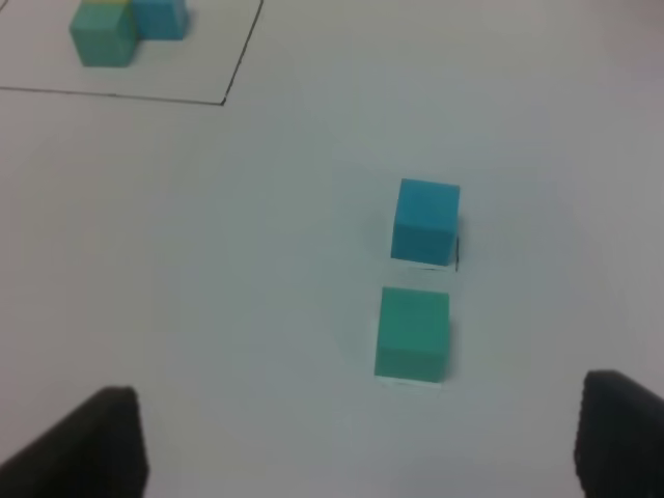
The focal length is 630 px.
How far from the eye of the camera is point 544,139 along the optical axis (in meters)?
0.52

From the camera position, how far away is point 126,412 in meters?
0.11

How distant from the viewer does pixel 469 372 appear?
0.39 m

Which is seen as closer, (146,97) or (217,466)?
(217,466)

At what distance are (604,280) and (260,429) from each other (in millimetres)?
248

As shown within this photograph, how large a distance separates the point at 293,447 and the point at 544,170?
0.29m

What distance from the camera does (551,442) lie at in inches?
14.19

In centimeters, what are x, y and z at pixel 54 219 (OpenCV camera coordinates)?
(-20.2, -2.2, 46.1)

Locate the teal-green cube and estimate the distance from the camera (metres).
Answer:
(414,334), 0.361 metres

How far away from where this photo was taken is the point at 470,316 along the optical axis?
41.2cm

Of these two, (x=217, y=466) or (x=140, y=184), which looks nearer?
(x=217, y=466)

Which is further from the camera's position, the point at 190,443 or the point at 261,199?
the point at 261,199

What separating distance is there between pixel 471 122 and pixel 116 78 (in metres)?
0.31

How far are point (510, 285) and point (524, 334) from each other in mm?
38

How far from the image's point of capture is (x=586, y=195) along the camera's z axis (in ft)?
1.57

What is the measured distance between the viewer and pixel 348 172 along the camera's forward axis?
492 mm

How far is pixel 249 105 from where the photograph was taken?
0.54 meters

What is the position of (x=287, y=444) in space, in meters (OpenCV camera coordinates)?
(-0.026, 0.110, 0.358)
